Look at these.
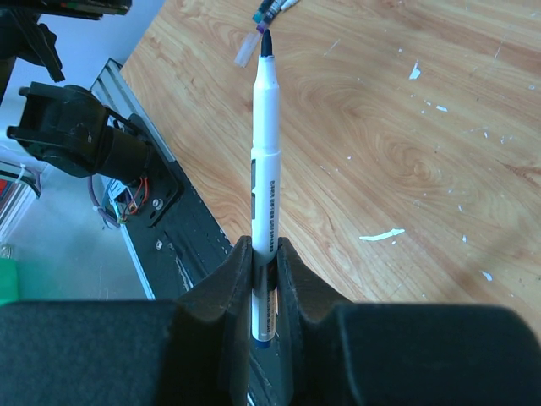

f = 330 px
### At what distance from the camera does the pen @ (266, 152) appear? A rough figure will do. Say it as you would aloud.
Eleven centimetres.

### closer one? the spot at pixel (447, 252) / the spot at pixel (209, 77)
The spot at pixel (447, 252).

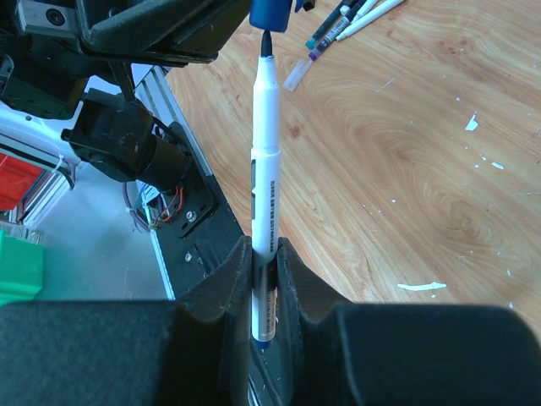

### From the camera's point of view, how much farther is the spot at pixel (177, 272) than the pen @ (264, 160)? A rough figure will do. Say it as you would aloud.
Twenty-nine centimetres.

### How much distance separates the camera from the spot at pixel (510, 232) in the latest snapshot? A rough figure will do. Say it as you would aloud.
Twenty-two centimetres.

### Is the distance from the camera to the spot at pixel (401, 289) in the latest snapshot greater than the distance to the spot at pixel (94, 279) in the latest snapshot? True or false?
False.

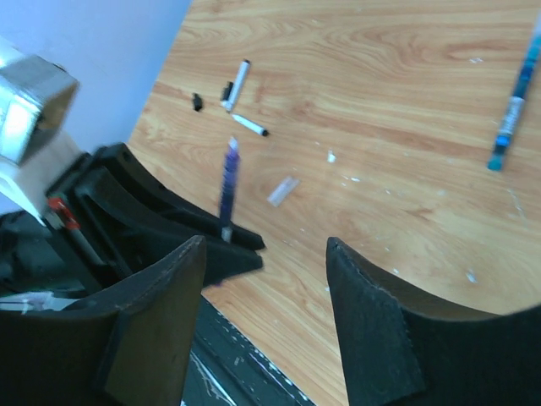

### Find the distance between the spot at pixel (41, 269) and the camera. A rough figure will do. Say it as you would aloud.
Twenty centimetres.

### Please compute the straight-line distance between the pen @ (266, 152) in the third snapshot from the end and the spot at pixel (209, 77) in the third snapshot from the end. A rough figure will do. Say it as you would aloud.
Thirty-seven centimetres.

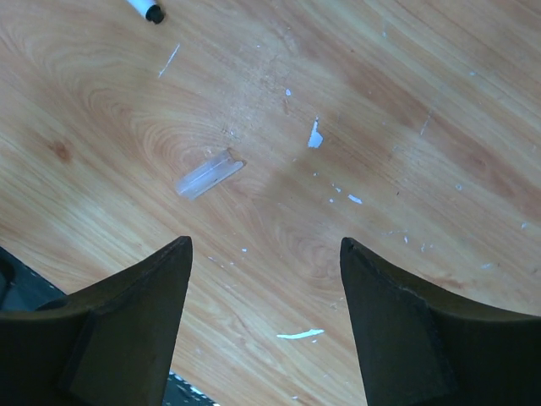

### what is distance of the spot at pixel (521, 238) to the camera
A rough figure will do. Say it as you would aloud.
Eighteen centimetres.

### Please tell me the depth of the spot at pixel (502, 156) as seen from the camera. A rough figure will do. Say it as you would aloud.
Sixteen centimetres.

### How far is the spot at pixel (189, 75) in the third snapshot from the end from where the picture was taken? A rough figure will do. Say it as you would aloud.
Fifty-six centimetres.

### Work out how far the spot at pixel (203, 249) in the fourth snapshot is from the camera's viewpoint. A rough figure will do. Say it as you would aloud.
Twenty-two centimetres.

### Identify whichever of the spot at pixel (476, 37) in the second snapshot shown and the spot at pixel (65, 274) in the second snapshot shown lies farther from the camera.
The spot at pixel (65, 274) in the second snapshot shown.

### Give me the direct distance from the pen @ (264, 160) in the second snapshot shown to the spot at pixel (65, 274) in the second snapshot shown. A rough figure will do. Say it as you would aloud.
Sixty centimetres.

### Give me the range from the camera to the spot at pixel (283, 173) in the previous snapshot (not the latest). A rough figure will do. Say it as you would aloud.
Forty centimetres.

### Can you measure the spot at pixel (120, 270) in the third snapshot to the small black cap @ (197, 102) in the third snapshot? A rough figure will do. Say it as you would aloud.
Forty-one centimetres.

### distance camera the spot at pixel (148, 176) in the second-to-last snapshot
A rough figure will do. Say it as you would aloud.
Twenty-two centimetres.

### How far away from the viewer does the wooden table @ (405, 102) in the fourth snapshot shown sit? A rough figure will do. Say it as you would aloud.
Seventeen centimetres.

